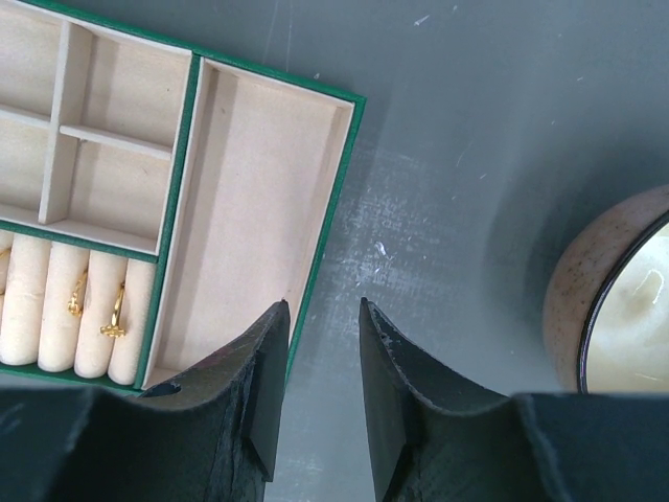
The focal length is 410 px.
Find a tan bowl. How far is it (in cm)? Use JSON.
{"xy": [586, 272], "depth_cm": 16.2}
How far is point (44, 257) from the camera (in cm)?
17.4
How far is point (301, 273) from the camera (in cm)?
20.1
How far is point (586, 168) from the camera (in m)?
0.206
